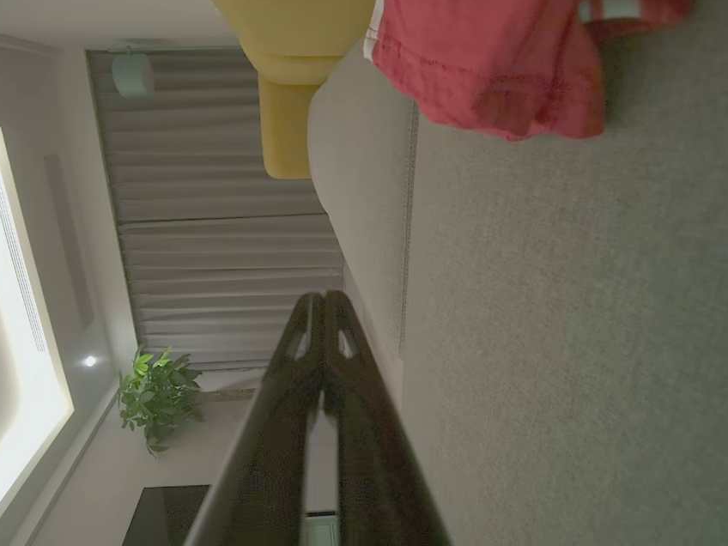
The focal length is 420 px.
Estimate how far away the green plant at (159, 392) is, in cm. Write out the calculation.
Real size ~ 74.0 cm
Opposite edges: (158, 359), (163, 449)
Size in the image = sqrt((163 - 158)**2 + (449 - 359)**2) = 90 px
Distance from the camera = focal length * real size / size in the image = 420 * 74.0 / 90 = 345.3 cm
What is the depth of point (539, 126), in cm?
15.0
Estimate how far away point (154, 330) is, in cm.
415.0
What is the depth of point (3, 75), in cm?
272.7
